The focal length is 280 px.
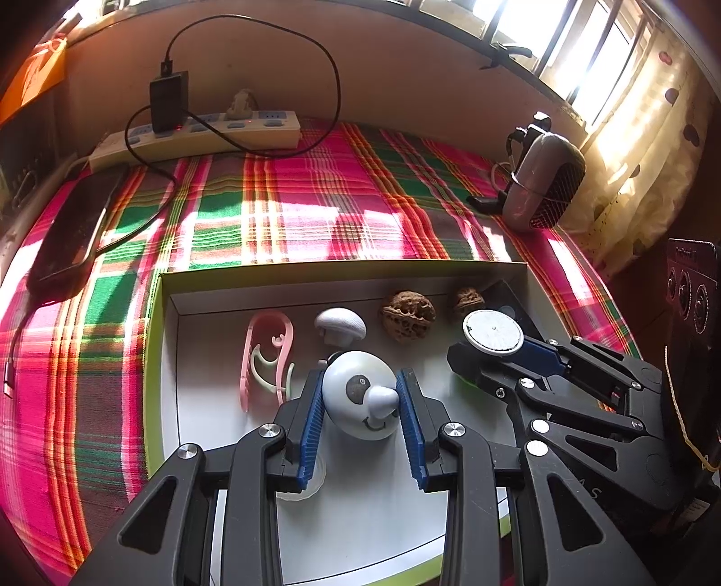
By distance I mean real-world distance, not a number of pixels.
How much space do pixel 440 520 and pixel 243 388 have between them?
0.378 ft

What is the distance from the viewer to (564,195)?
0.25 m

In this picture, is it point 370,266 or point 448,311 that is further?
point 448,311

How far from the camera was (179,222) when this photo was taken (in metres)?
0.17

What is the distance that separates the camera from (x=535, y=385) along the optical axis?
103mm

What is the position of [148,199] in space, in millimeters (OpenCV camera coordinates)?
(-185, -93, 176)

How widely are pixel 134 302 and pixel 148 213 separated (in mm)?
90

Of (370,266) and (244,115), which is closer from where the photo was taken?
(370,266)

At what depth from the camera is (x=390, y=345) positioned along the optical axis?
0.16 metres

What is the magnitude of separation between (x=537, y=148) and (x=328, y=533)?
356mm

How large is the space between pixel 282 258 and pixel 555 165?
0.28 metres

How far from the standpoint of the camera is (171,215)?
17.0 centimetres

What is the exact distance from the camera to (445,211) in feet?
0.86

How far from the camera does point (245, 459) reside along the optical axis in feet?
0.21

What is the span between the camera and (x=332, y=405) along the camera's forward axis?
4.20 inches

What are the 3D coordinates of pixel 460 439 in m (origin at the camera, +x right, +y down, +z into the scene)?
(0.030, 0.040, 0.073)

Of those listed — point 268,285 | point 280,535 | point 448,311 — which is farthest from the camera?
point 448,311

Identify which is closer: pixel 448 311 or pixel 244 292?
pixel 244 292

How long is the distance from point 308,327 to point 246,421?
0.196ft

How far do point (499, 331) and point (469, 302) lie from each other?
3.2 centimetres

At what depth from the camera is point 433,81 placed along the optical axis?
0.32m

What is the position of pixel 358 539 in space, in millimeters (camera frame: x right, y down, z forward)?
(-1, 106, 93)

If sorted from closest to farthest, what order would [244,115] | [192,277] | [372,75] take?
1. [192,277]
2. [244,115]
3. [372,75]
